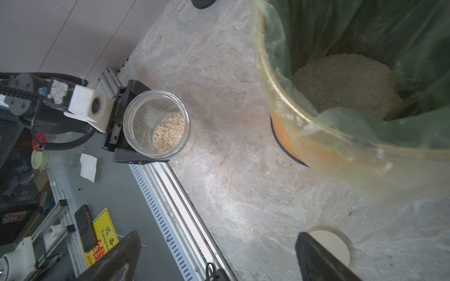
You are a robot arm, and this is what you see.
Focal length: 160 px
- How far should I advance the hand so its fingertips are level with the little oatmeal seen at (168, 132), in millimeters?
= 180
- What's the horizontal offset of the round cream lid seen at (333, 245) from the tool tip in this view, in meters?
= right: 0.227
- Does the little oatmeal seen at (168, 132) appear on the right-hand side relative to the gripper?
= No.
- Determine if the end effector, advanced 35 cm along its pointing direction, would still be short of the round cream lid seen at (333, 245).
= No.
